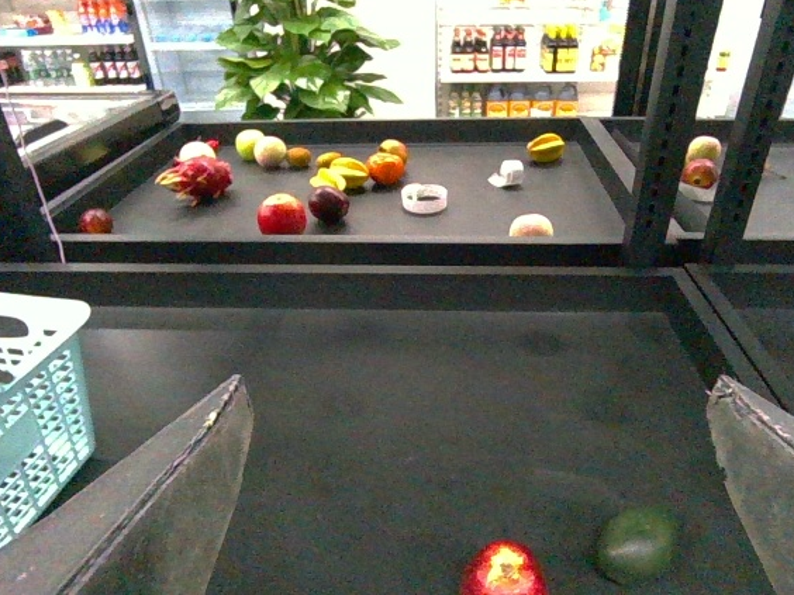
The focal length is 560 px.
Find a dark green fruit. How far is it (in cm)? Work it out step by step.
Location: (637, 542)
Edges: (596, 545), (675, 545)
Span in the image = 675 - 596 = 79 px
Physical span: about 6.8 cm
Depth = focal length * physical span / span in the image = 560 * 6.8 / 79 = 48.2 cm
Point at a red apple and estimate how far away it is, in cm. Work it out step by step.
Location: (501, 568)
Edges: (468, 567), (538, 567)
Span in the image = 538 - 468 = 70 px
Physical span: about 5.8 cm
Depth = focal length * physical span / span in the image = 560 * 5.8 / 70 = 46.4 cm
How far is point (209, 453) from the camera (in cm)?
8.2
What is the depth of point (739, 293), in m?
0.883
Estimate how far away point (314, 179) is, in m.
1.289
